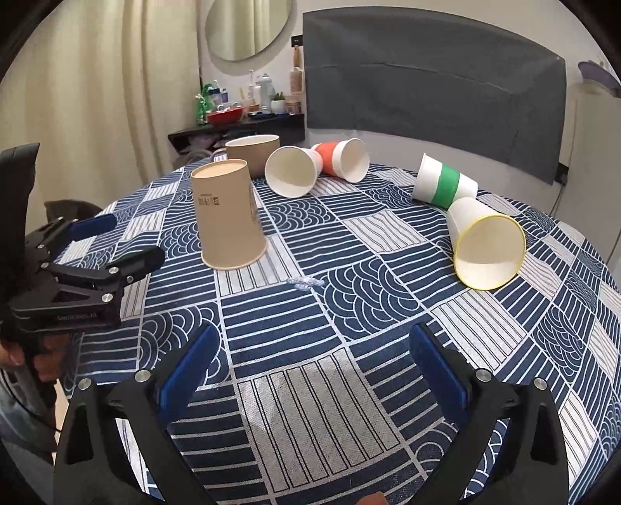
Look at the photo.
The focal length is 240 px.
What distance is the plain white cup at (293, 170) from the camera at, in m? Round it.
~0.33 meters

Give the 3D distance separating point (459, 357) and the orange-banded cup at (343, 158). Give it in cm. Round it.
~34 centimeters

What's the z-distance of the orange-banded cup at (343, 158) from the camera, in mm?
~356 millimeters

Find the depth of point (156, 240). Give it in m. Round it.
~0.26 meters

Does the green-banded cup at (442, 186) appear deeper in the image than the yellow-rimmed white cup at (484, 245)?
yes

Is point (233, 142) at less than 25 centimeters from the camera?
no

